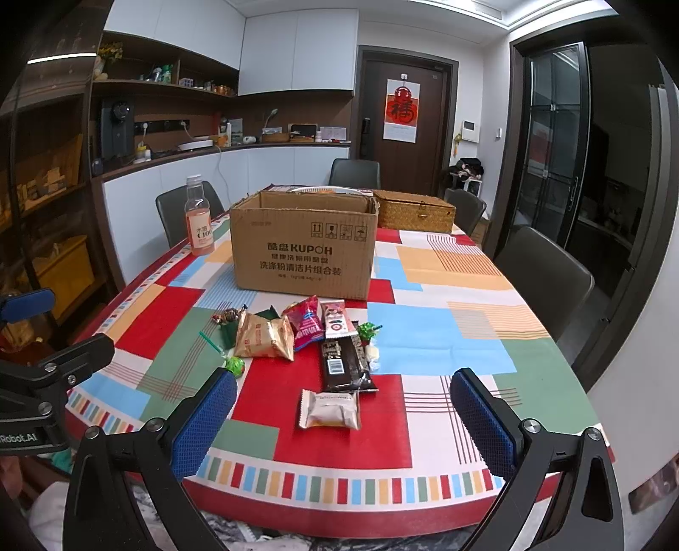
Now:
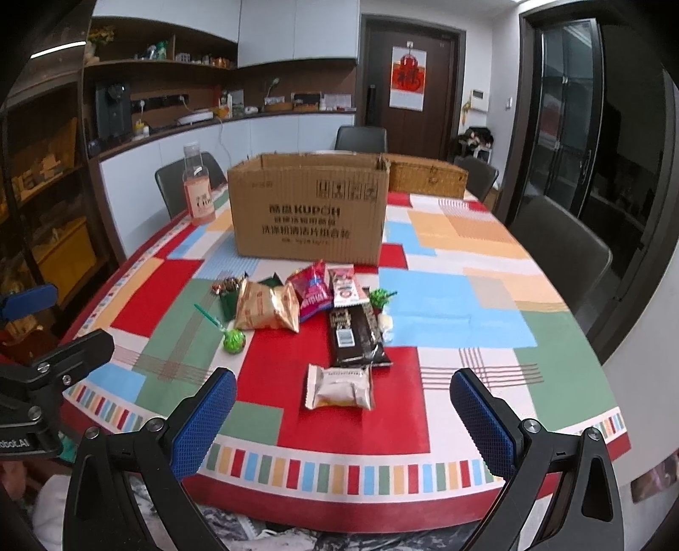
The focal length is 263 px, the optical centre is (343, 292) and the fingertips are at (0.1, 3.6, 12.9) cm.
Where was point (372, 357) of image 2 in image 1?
[360, 384]
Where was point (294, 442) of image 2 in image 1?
[288, 457]
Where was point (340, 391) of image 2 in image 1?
[331, 412]
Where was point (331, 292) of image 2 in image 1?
[323, 325]
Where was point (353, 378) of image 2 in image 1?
[342, 401]
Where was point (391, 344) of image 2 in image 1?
[377, 372]
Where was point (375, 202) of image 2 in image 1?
[365, 243]
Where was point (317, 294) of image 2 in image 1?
[310, 327]
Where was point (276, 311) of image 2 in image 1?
[273, 341]
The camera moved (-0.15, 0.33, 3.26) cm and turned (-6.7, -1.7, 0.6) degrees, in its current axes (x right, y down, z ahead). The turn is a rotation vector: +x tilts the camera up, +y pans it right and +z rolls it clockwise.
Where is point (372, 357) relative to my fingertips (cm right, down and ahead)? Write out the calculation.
Same point in image 1: (360, 384)
Lens distortion: small
With the camera's turn undone = (360, 384) rotated by (6.7, 1.7, -0.6) degrees = (368, 351)
Shift in y = 351 - 357 = -6 px, too small to triangulate
Depth: about 26.1 cm
Right of the camera: about 3.0 cm
Down from the camera: about 6.7 cm
Offset = (right, down, depth) - fingertips = (3.0, 6.7, 26.1) - (0.1, 3.6, 12.9) = (2.9, 3.1, 13.2) cm
If I closed now, would that point be between the fingertips? no
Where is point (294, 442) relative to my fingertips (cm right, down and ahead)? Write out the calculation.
Same point in image 1: (288, 457)
Lens distortion: too large to triangulate
Depth: about 19.8 cm
Right of the camera: about -4.3 cm
Down from the camera: about 13.1 cm
Offset = (right, down, depth) - fingertips = (-4.3, 13.1, 19.8) - (0.1, 3.6, 12.9) = (-4.4, 9.5, 6.9) cm
If I closed now, would that point be between the fingertips? no
